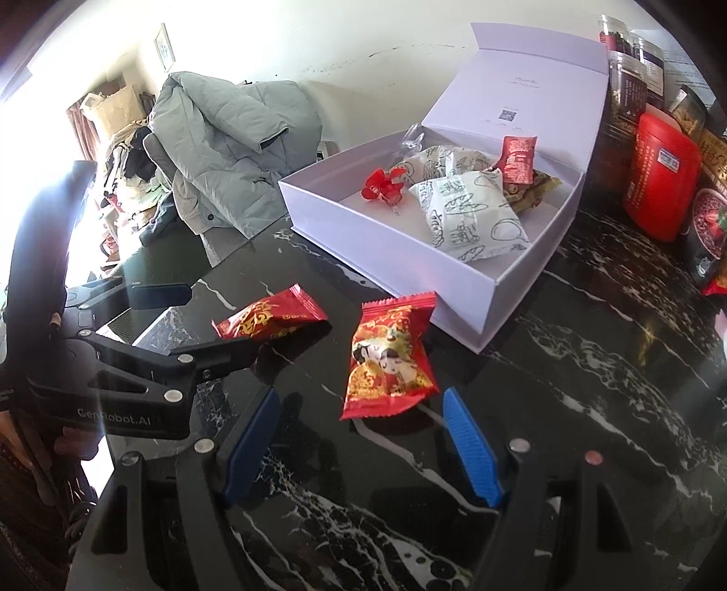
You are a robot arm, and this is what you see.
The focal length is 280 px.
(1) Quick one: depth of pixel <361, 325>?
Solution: It's about 17.5 centimeters away.
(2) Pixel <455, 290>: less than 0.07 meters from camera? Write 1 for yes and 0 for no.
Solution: 0
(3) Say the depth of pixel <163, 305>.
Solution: About 17.7 centimeters.
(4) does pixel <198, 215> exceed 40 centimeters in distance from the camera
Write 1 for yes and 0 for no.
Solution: 1
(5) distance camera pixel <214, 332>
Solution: Close to 21.3 centimeters.
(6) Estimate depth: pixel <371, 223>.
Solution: About 16.7 centimeters from the camera.
